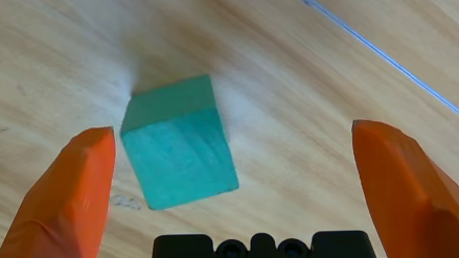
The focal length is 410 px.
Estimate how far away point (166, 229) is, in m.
0.232
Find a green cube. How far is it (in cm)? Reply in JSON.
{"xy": [181, 142], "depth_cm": 16.5}
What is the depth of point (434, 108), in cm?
21.2
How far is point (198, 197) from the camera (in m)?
0.176
